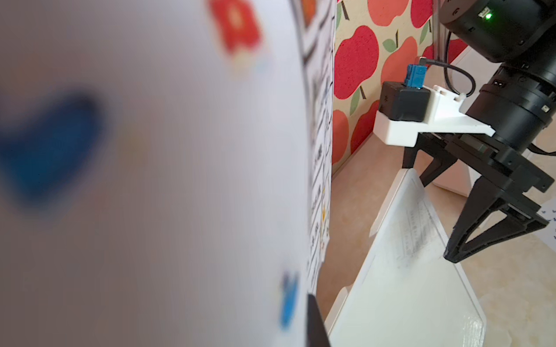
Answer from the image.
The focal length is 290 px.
Could you check which is nearer to the camera, pixel (549,15) or pixel (404,281)?
pixel (549,15)

i need the depth for pixel (487,322)
[inches] Roughly is fine. Just the number.
17

camera distance: pixel (496,103) less than pixel (511,19)? Answer yes or no.
No.

Which has the lower depth value, pixel (382,29) or pixel (508,77)?
pixel (508,77)

Pixel (404,281) and pixel (487,322): distance (inches)? Roughly is fine. Just the number.
10

distance pixel (549,15) and pixel (511,19)
[inches] Roughly is fine. Just the number.
1

